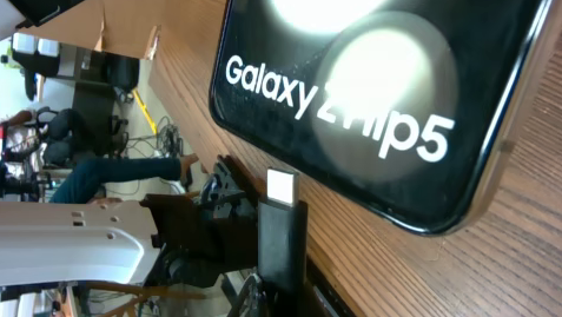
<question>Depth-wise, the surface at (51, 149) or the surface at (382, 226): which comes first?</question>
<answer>The surface at (382, 226).</answer>
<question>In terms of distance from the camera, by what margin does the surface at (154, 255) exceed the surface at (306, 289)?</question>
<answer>About 26.2 centimeters.</answer>
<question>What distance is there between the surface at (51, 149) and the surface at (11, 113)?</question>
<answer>About 60.7 centimeters.</answer>
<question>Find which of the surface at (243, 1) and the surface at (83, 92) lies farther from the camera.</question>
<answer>The surface at (83, 92).</answer>
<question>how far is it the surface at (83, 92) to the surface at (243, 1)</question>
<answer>About 382.7 centimeters.</answer>
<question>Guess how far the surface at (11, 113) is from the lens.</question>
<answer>About 350.1 centimeters.</answer>
